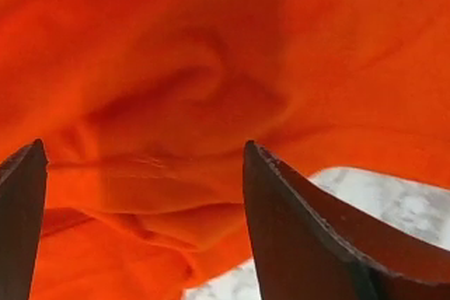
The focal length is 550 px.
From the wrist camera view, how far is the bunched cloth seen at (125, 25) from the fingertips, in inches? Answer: 1.8in
